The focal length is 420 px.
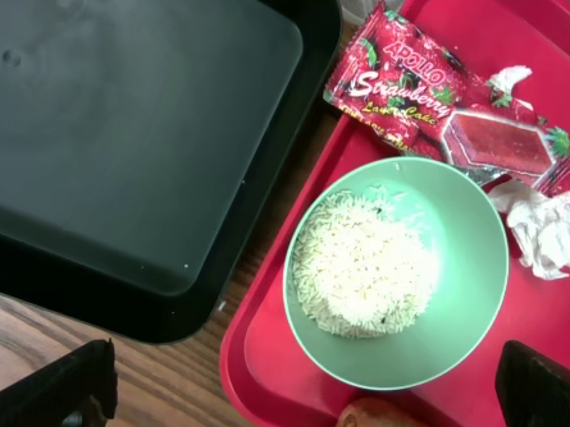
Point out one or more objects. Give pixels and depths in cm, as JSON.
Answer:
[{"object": "black tray", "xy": [91, 125], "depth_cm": 21.3}]

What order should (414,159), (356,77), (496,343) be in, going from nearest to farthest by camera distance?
(414,159) < (356,77) < (496,343)

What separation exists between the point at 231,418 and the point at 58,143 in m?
0.18

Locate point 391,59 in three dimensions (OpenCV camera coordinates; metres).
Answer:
(0.055, -0.080, 0.213)

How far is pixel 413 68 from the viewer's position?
8.36 inches

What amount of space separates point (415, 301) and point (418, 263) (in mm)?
22

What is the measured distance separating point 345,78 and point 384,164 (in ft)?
0.17

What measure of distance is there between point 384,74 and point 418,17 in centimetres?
4.7

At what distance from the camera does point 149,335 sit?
0.659 feet

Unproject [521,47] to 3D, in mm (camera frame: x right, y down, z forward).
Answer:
(143, -100, 241)

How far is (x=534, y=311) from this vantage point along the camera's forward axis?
0.27 m

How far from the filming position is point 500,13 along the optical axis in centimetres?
23.6

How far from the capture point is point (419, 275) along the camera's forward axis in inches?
9.49

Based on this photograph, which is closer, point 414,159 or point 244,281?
point 414,159

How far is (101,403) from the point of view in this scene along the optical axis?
9.2 centimetres

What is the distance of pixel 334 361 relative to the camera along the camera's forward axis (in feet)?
0.69

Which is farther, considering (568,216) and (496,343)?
(496,343)

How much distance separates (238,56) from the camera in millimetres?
219
